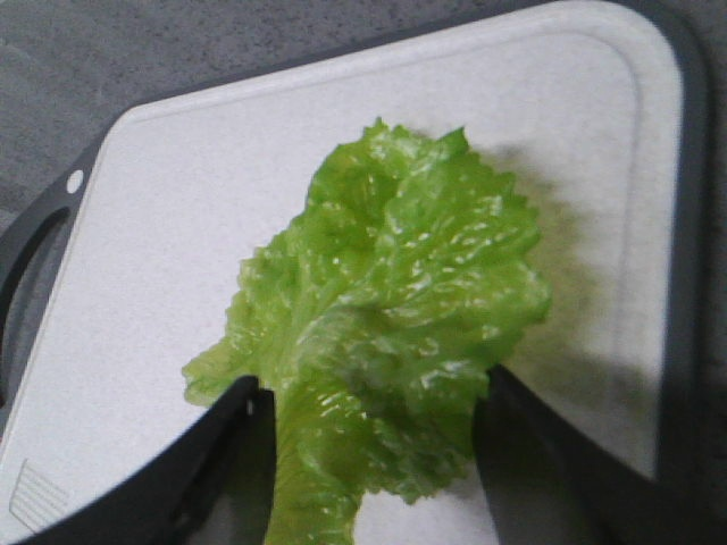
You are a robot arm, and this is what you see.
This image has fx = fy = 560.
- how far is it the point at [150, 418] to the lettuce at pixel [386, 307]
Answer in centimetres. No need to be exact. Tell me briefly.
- Estimated: 13 centimetres.
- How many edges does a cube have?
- Twelve
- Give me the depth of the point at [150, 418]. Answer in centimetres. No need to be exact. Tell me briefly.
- About 22 centimetres from the camera.
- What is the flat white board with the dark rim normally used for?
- Cutting food on
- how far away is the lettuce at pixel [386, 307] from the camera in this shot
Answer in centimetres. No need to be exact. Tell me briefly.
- 14 centimetres or so.
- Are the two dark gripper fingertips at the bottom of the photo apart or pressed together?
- They are apart, with a gap between them.
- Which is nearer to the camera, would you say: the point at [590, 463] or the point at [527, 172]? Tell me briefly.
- It's the point at [590, 463].
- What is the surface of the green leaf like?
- It is crinkled and bumpy, with ruffled edges.
